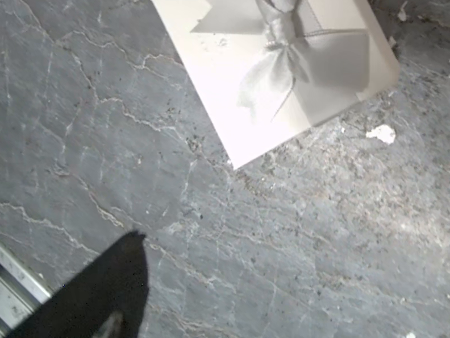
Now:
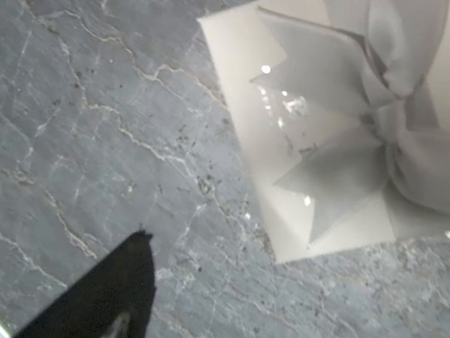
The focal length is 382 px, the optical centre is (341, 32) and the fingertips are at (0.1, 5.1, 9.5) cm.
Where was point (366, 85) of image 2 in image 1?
[261, 10]
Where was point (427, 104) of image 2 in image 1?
[311, 16]
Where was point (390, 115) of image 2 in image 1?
[280, 26]
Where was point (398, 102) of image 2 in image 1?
[284, 16]
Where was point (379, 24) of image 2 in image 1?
out of view
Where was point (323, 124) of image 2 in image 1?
[241, 49]
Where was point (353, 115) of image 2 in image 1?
[258, 34]
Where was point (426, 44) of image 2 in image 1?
out of view
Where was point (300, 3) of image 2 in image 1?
out of view
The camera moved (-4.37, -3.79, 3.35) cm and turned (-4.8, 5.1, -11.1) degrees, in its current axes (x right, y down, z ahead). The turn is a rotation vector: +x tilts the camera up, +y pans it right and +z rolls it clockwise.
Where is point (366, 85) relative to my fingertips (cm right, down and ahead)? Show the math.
Match in image 1: (261, 10)
Lens distortion: small
With the camera's turn undone = (261, 10) rotated by (4.8, -5.1, 11.1) degrees = (233, -42)
Disparity in x = 233 - 366 = -133 px
Pixels from centre = 233 - 341 = -108 px
Depth = (focal length * move right - pixels from centre * move ahead) / disparity = (382 * (-4.37) - (-108) * 3.35) / (-133) = (-1669.34 - (-361.8)) / (-133) = -1307.54 / (-133) = 9.8 cm
Right of the camera = (x - centre x) * depth / focal length = (366 - 341) * 9.8 / 382 = 0.6 cm
Down from the camera = (y - centre y) * depth / focal length = (85 - 32) * 9.8 / 382 = 1.4 cm
From the fingertips = (right, down, depth) - fingertips = (0.6, 1.4, 9.8) - (0.1, 5.1, 9.5) = (0.5, -3.7, 0.3) cm
Is that point where the fingertips would close? no
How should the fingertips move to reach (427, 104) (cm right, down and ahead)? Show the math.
Match in image 1: (311, 16)
Lens distortion: small
With the camera's turn undone = (311, 16) rotated by (4.8, -5.1, 11.1) degrees = (283, -25)
Disparity in x = 283 - 427 = -144 px
Pixels from centre = 283 - 341 = -58 px
Depth = (focal length * move right - pixels from centre * move ahead) / disparity = (382 * (-4.37) - (-58) * 3.35) / (-144) = (-1669.34 - (-194.3)) / (-144) = -1475.04 / (-144) = 10.2 cm
Right of the camera = (x - centre x) * depth / focal length = (427 - 341) * 10.2 / 382 = 2.3 cm
Down from the camera = (y - centre y) * depth / focal length = (104 - 32) * 10.2 / 382 = 1.9 cm
From the fingertips = (right, down, depth) - fingertips = (2.3, 1.9, 10.2) - (0.1, 5.1, 9.5) = (2.2, -3.2, 0.7) cm
Is that point where the fingertips would close? no
